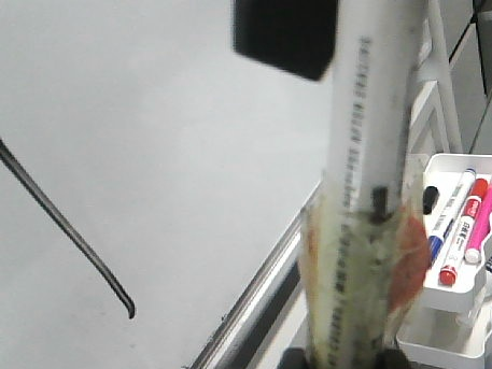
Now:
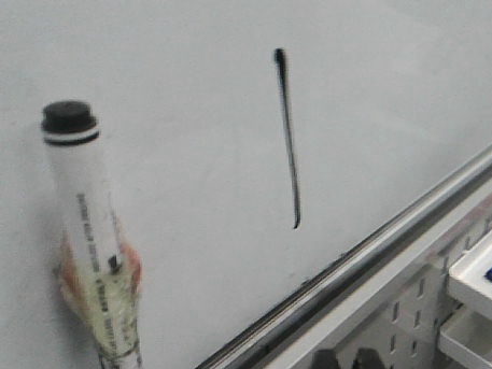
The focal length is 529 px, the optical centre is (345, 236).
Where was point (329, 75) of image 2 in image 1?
[83, 113]
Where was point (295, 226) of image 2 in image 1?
[131, 314]
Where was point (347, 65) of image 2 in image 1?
[104, 92]
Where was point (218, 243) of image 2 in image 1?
out of view
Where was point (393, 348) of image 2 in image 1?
out of view
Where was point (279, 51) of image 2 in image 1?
out of view
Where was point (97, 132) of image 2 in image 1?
out of view
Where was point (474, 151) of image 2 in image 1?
hidden
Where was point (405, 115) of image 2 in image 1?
[228, 129]
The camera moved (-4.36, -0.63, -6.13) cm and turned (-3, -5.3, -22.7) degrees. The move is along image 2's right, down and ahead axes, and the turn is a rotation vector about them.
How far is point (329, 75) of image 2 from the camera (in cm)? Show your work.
Match in image 1: (83, 113)
Lens distortion: small
With the camera's turn undone = (83, 113) rotated by (3, 5.3, 22.7) degrees = (207, 8)
Parallax in x = 207 - 329 = -122 px
Pixels from centre = 207 - 345 = -138 px
Depth = (focal length * move right - pixels from centre * move ahead) / parallax = (529 * (-4.36) - (-138) * (-6.13)) / (-122) = (-2306.44 - 845.94) / (-122) = -3152.38 / (-122) = 25.8 cm
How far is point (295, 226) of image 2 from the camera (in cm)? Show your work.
Match in image 1: (131, 314)
Lens distortion: small
With the camera's turn undone = (131, 314) rotated by (3, 5.3, 22.7) degrees = (178, 209)
Parallax in x = 178 - 295 = -117 px
Pixels from centre = 178 - 345 = -167 px
Depth = (focal length * move right - pixels from centre * move ahead) / parallax = (529 * (-4.36) - (-167) * (-6.13)) / (-117) = (-2306.44 - 1023.71) / (-117) = -3330.15 / (-117) = 28.5 cm
